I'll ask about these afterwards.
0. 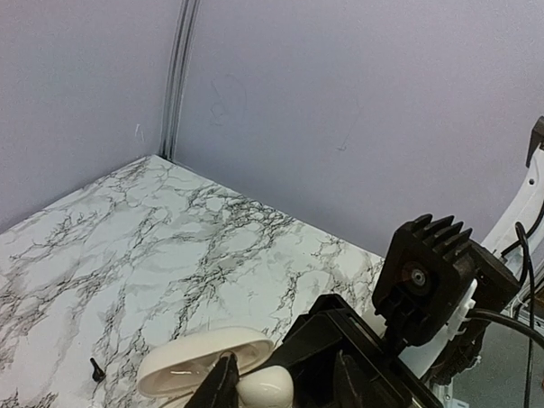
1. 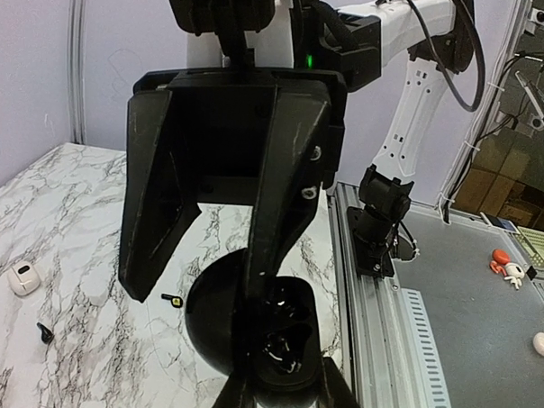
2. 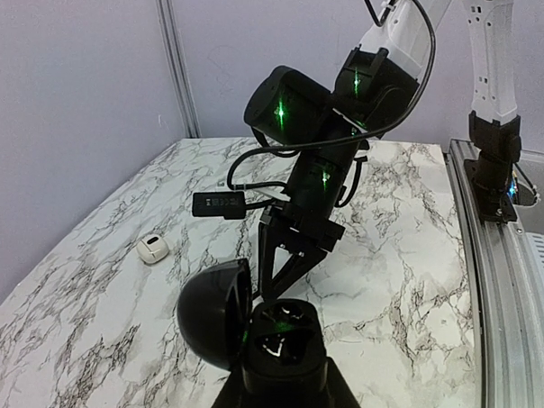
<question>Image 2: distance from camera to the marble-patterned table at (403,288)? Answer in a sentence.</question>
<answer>Measured from the camera, the marble-patterned table at (403,288) is 323 mm away.</answer>
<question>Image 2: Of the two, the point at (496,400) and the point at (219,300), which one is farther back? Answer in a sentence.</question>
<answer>Of the pair the point at (496,400) and the point at (219,300), the one farther out is the point at (496,400).</answer>
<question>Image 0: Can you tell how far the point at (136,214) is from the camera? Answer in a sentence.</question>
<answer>Seen from the camera, the point at (136,214) lies at a depth of 558 mm.</answer>
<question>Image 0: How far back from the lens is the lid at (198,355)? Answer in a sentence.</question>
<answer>The distance between the lens and the lid at (198,355) is 90 mm.</answer>
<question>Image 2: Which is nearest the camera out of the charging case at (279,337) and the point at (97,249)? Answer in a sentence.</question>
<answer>The nearer to the camera, of the charging case at (279,337) and the point at (97,249), is the charging case at (279,337).</answer>
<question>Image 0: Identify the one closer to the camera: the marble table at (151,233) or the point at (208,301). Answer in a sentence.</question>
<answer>Between the marble table at (151,233) and the point at (208,301), the lens is nearest to the point at (208,301).</answer>
